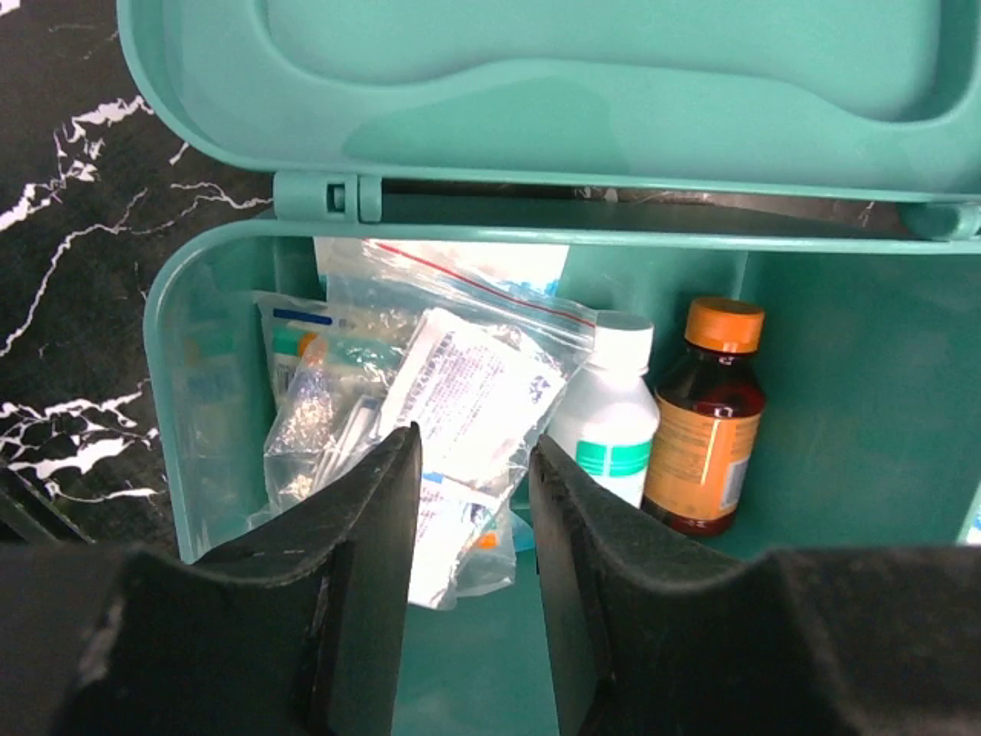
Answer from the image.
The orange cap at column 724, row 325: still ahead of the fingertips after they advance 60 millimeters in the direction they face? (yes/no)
yes
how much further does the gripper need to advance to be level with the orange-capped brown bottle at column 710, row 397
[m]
Around 0.068 meters to go.
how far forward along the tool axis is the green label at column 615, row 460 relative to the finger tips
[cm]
About 4.5 centimeters along the axis.
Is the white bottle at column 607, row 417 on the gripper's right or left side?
For the white bottle at column 607, row 417, it's right.
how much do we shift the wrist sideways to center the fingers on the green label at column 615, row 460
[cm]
5.5 centimeters to the right to line up with the green label at column 615, row 460.
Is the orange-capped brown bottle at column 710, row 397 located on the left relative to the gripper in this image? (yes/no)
no
